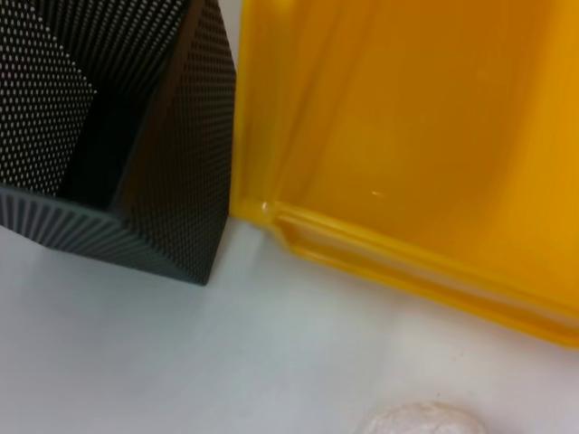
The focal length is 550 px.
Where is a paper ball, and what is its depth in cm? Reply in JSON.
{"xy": [421, 420], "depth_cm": 20.8}
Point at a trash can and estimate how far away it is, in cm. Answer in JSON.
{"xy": [407, 136], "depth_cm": 23.9}
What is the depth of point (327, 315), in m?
0.220
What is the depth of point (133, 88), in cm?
22.4
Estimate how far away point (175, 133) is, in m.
0.145
